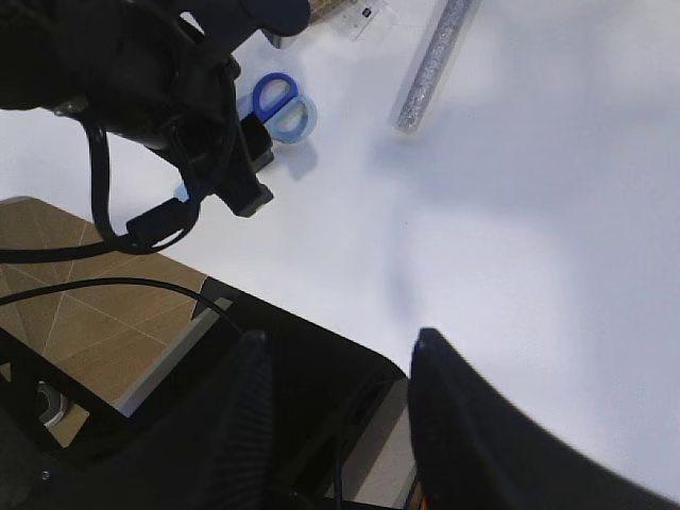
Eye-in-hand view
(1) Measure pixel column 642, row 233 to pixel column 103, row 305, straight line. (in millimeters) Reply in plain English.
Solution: The estimated distance from pixel column 103, row 305 to pixel column 642, row 233 is 1312 millimeters.
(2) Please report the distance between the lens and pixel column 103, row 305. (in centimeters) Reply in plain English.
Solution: In camera coordinates, pixel column 103, row 305 has a depth of 134.4 centimeters.
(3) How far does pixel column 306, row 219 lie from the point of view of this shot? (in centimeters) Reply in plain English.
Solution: From the lens, pixel column 306, row 219 is about 36.5 centimeters away.
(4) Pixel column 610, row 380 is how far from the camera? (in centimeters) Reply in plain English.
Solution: Pixel column 610, row 380 appears at a camera distance of 31.7 centimeters.
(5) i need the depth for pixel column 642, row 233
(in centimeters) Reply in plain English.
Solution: The camera is separated from pixel column 642, row 233 by 31.2 centimeters.
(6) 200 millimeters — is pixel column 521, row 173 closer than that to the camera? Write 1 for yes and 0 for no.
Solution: 0
